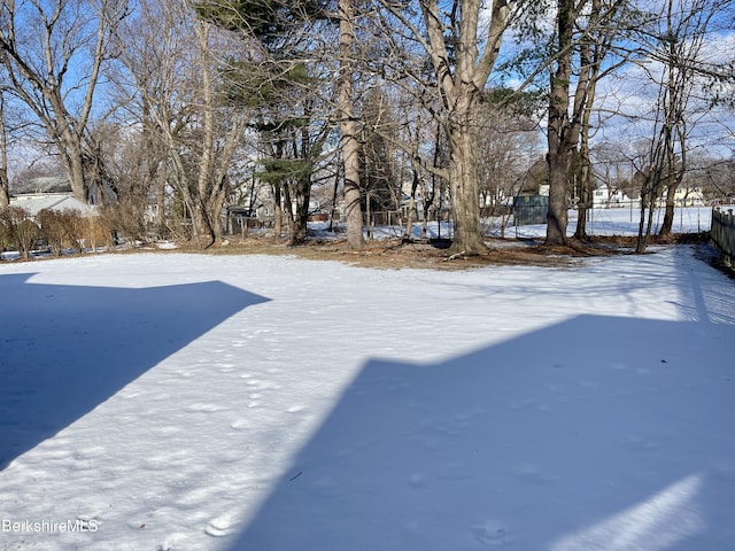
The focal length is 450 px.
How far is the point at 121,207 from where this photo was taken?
2150cm

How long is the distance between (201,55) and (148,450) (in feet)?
60.5

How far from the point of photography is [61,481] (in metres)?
2.38

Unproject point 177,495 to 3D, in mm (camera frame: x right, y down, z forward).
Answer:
(-939, 1087, 2238)

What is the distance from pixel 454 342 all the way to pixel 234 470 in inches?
108

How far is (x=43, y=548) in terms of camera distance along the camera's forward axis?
6.25ft

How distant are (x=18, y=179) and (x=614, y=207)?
68.8 m

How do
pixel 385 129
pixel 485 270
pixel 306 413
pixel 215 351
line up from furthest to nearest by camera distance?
pixel 385 129, pixel 485 270, pixel 215 351, pixel 306 413

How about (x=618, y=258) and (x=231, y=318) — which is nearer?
(x=231, y=318)

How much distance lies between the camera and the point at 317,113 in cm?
1395

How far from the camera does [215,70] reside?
50.8 feet

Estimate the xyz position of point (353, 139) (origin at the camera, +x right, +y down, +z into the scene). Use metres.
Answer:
(-0.49, -4.64, 15.46)

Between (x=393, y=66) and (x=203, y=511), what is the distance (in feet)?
39.2

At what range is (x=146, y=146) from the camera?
2942cm

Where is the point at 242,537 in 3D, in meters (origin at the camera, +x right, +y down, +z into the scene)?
(-0.53, 1.11, 1.92)

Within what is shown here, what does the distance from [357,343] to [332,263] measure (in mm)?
8191

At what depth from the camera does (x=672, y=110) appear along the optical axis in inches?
495

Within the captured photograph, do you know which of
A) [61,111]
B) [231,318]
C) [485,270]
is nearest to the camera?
[231,318]

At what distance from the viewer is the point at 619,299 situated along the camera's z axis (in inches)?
257

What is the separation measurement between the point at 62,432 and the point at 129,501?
114 centimetres

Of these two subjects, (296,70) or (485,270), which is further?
(296,70)

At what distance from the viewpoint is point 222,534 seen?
6.40 ft

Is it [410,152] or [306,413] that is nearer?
[306,413]
